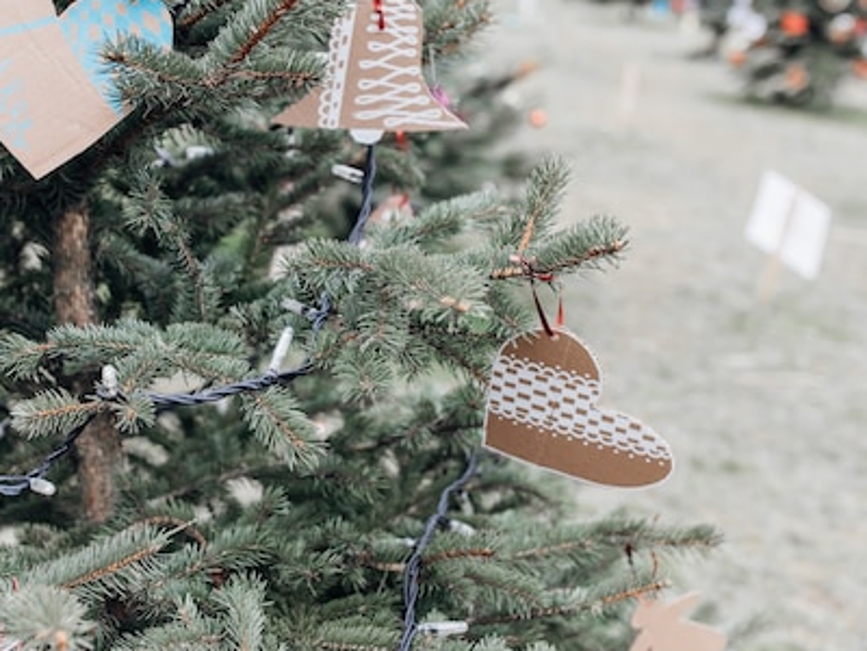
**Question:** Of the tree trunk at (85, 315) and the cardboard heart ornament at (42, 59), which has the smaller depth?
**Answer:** The cardboard heart ornament

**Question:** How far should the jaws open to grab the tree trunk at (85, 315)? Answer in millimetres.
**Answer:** Roughly 26 mm

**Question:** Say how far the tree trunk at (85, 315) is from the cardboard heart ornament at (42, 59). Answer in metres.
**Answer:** Roughly 0.266 m

